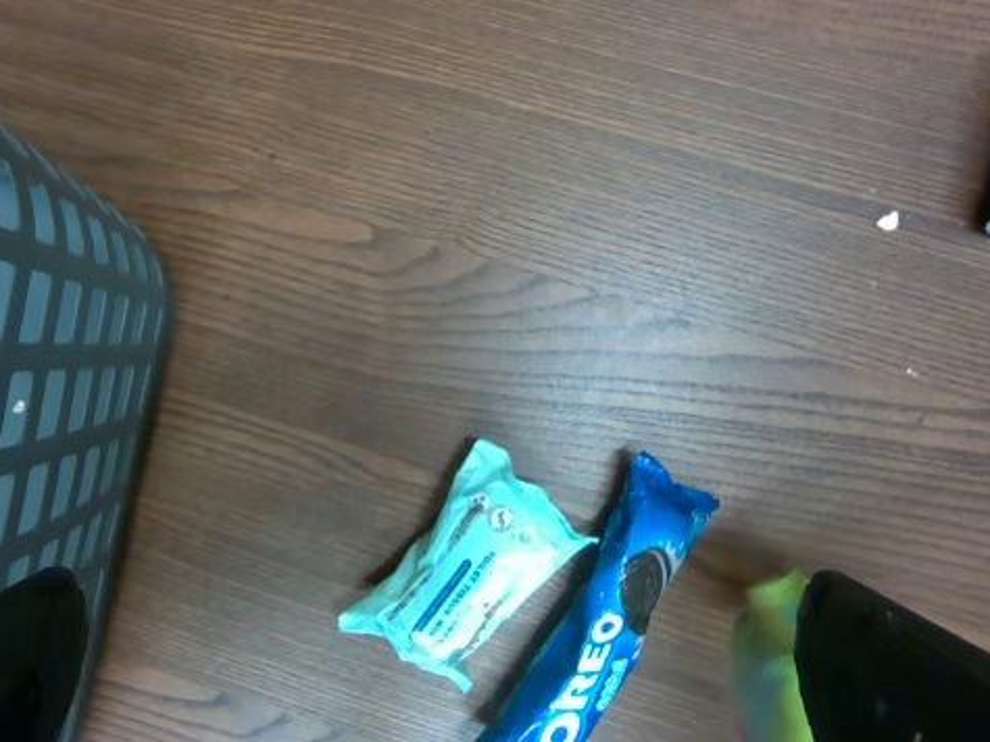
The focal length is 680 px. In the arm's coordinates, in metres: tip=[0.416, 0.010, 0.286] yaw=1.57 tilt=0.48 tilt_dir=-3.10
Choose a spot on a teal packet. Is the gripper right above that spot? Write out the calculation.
Teal packet: at (501, 542)
Spot straight below the gripper: (442, 438)
Error right in the image ≈ 0.032 m
Error up in the image ≈ -0.052 m
Image right, in the arm's axes = (cos(yaw), sin(yaw)) = (cos(1.57), sin(1.57)) = (0.001, 1.000)
Image up, in the arm's axes = (-sin(yaw), cos(yaw)) = (-1.000, 0.001)
Move = error right × image right + error up × image up = 0.032 × (0.001, 1.000) + (-0.052) × (-1.000, 0.001) = (0.052, 0.032) m
New position = tip + move = (0.416, 0.010) + (0.052, 0.032) = (0.468, 0.042) m
Distance to move = √(0.052² + 0.032²) = 0.061 m
Lined up (within 0.02 m)? 0.061 ≥ 0.02, so no
